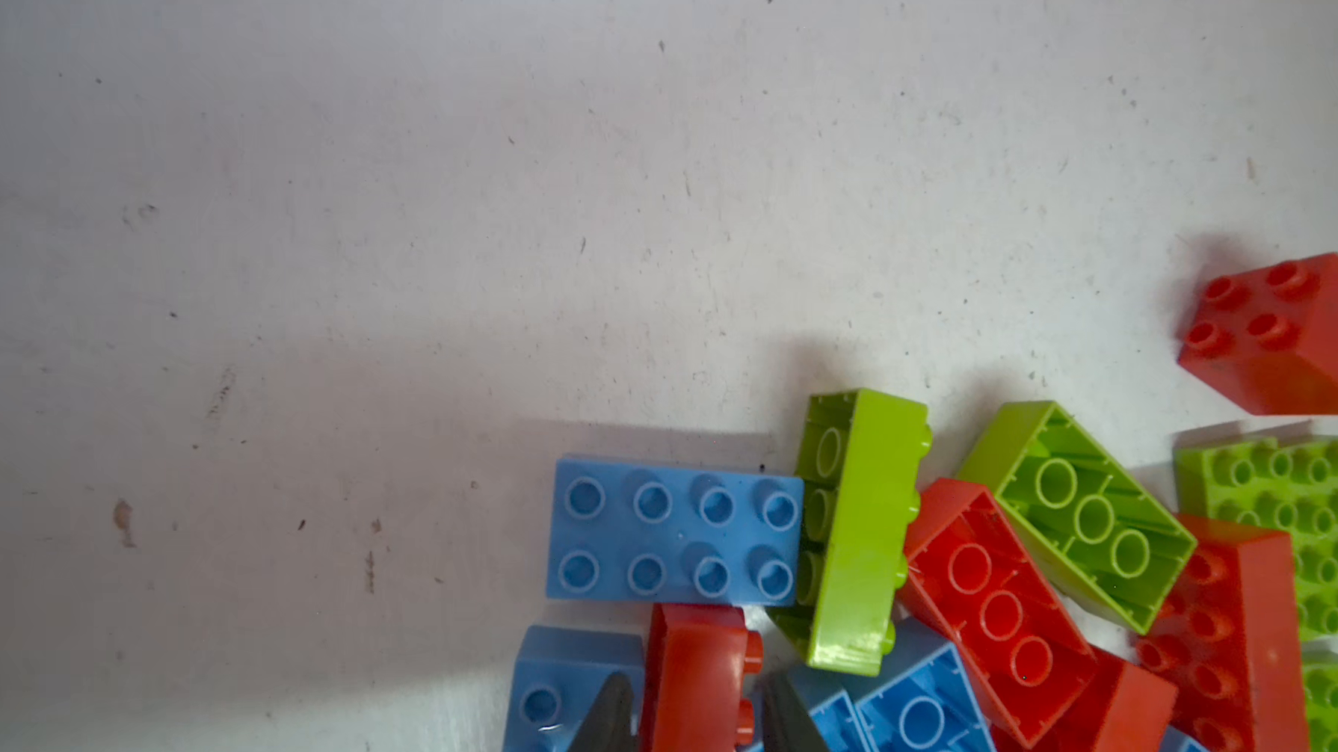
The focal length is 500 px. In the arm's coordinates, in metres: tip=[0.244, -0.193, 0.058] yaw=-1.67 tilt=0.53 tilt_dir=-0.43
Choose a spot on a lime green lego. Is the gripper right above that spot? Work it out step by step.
Lime green lego: pixel (1113, 546)
Where the gripper would land: (681, 681)
Offset right in the image ~ 0.130 m
Offset up in the image ~ 0.018 m
Image right, in the arm's axes = (cos(yaw), sin(yaw)) = (cos(-1.67), sin(-1.67)) = (-0.099, -0.995)
Image up, in the arm's axes = (-sin(yaw), cos(yaw)) = (0.995, -0.099)
Move = offset right * image right + offset up * image up = 0.130 * (-0.099, -0.995) + 0.018 * (0.995, -0.099) = (0.005, -0.131) m
New position = tip + move = (0.244, -0.193) + (0.005, -0.131) = (0.249, -0.324) m
Length of the move = sqrt(0.005**2 + (-0.131)**2) = 0.131 m
Lined up (within 0.02 m)? 0.131 >= 0.02, so no
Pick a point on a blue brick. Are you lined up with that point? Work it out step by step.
Blue brick: pixel (659, 533)
Where the gripper would land: (681, 681)
Offset right in the image ~ -0.002 m
Offset up in the image ~ 0.026 m
Image right, in the arm's axes = (cos(yaw), sin(yaw)) = (cos(-1.67), sin(-1.67)) = (-0.099, -0.995)
Image up, in the arm's axes = (-sin(yaw), cos(yaw)) = (0.995, -0.099)
Move = offset right * image right + offset up * image up = -0.002 * (-0.099, -0.995) + 0.026 * (0.995, -0.099) = (0.026, -0.001) m
New position = tip + move = (0.244, -0.193) + (0.026, -0.001) = (0.270, -0.194) m
Length of the move = sqrt(0.026**2 + (-0.001)**2) = 0.026 m
Lined up (within 0.02 m)? 0.026 >= 0.02, so no
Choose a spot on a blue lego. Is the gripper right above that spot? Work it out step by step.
Blue lego: pixel (565, 667)
Where the gripper would land: (681, 681)
Offset right in the image ~ -0.025 m
Offset up in the image ~ -0.002 m
Image right, in the arm's axes = (cos(yaw), sin(yaw)) = (cos(-1.67), sin(-1.67)) = (-0.099, -0.995)
Image up, in the arm's axes = (-sin(yaw), cos(yaw)) = (0.995, -0.099)
Move = offset right * image right + offset up * image up = -0.025 * (-0.099, -0.995) + (-0.002) * (0.995, -0.099) = (0.000, 0.025) m
New position = tip + move = (0.244, -0.193) + (0.000, 0.025) = (0.244, -0.168) m
Length of the move = sqrt(0.000**2 + 0.025**2) = 0.025 m
Lined up (within 0.02 m)? 0.025 >= 0.02, so no
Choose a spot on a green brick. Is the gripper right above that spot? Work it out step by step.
Green brick: pixel (1262, 483)
Where the gripper would land: (681, 681)
Offset right in the image ~ 0.204 m
Offset up in the image ~ 0.032 m
Image right, in the arm's axes = (cos(yaw), sin(yaw)) = (cos(-1.67), sin(-1.67)) = (-0.099, -0.995)
Image up, in the arm's axes = (-sin(yaw), cos(yaw)) = (0.995, -0.099)
Move = offset right * image right + offset up * image up = 0.204 * (-0.099, -0.995) + 0.032 * (0.995, -0.099) = (0.012, -0.206) m
New position = tip + move = (0.244, -0.193) + (0.012, -0.206) = (0.256, -0.399) m
Length of the move = sqrt(0.012**2 + (-0.206)**2) = 0.206 m
Lined up (within 0.02 m)? 0.206 >= 0.02, so no
